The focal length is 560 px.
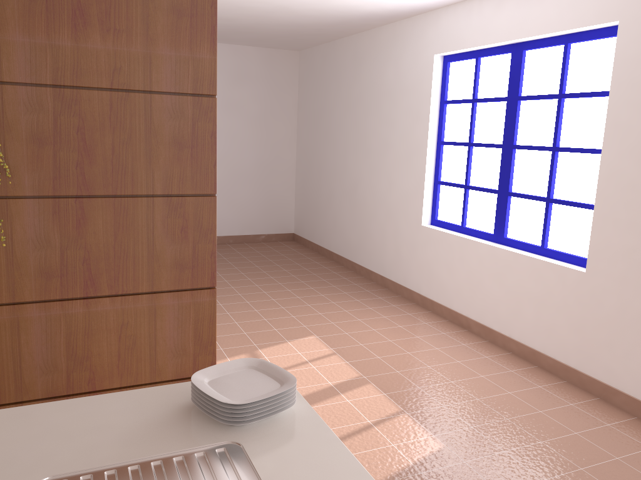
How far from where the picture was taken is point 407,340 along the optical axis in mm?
4060

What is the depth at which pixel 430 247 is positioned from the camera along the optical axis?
4750 millimetres

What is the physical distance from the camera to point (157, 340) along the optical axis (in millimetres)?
2326

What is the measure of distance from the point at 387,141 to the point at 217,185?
2.66m

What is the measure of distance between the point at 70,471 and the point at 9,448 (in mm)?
175

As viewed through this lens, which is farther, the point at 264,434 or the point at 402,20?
the point at 402,20

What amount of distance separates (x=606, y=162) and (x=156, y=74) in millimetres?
2499

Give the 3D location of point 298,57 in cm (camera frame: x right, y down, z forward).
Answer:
(-29, -237, 721)

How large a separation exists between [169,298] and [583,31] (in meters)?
2.90

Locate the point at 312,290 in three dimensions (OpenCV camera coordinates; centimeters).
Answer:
(-8, 48, 526)

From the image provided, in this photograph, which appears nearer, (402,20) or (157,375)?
(157,375)

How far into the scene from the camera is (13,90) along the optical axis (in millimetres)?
1944

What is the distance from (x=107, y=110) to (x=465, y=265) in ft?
10.0

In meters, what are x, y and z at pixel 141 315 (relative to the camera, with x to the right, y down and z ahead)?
(-0.74, 0.31, 2.28)

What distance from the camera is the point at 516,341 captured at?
12.7 feet

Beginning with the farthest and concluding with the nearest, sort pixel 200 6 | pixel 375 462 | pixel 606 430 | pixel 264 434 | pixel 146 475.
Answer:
pixel 606 430, pixel 375 462, pixel 200 6, pixel 264 434, pixel 146 475

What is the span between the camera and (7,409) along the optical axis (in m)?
1.32

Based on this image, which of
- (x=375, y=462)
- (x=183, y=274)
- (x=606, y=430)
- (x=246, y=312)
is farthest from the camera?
(x=246, y=312)

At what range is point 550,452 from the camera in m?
2.68

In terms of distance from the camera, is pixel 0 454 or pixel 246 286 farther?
pixel 246 286

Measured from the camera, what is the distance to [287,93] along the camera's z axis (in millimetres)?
7235

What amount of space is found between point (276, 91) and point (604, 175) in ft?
15.8

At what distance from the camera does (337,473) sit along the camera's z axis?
1120 millimetres
